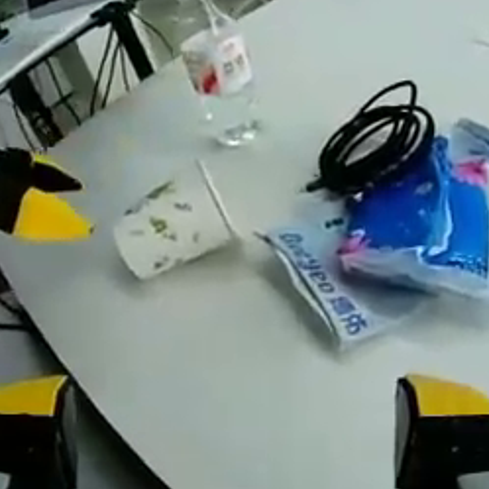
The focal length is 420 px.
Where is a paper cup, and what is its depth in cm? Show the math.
Location: (179, 220)
Edge pixels: (119, 249), (219, 199)
Size in the image = √((219 - 119)² + (249 - 199)²) = 112 px
Actual size ≈ 8.0 cm
Distance = focal length × actual size / size in the image = 420 × 8.0 / 112 = 30.0 cm
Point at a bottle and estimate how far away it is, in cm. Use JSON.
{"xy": [215, 52], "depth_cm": 34.7}
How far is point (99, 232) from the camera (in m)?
0.381
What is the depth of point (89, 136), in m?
0.552
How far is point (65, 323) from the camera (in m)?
0.306
